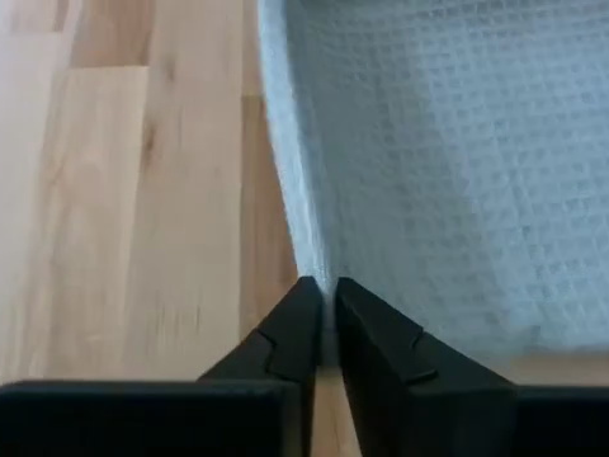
Which object lies further away from the lens, pixel (381, 361) or pixel (131, 158)?
=> Pixel (131, 158)
Looking at this photo, what's the depth of pixel (20, 137) in cm?
=> Roughly 16.9 centimeters
What is the distance between the camera and pixel (178, 175) in cm?
=> Roughly 16.5 centimeters
Range to pixel (3, 184) in cm?
=> Roughly 16.3 centimeters
what depth is pixel (76, 354) at
I need it in cm.
=> Roughly 14.5 centimeters
